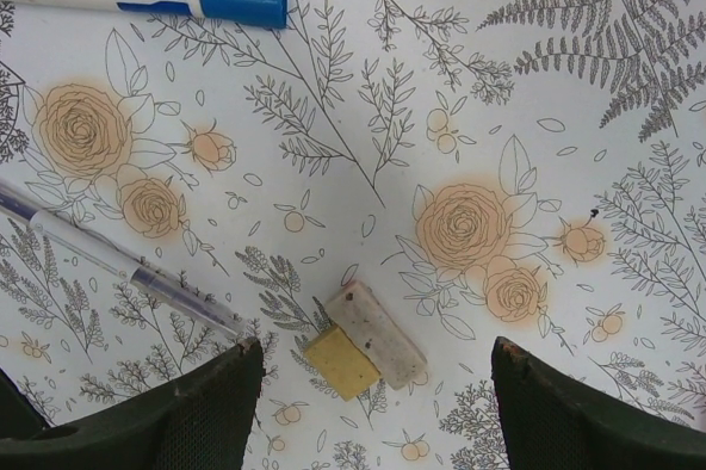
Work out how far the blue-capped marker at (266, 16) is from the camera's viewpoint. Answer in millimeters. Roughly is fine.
About 180 mm.
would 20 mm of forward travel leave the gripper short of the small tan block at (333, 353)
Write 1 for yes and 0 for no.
1
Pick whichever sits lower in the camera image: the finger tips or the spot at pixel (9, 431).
The spot at pixel (9, 431).
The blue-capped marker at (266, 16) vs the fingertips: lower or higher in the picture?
Higher.
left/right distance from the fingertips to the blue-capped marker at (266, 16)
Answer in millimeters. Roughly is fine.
Left 43 mm.
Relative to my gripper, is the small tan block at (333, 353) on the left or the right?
Left.
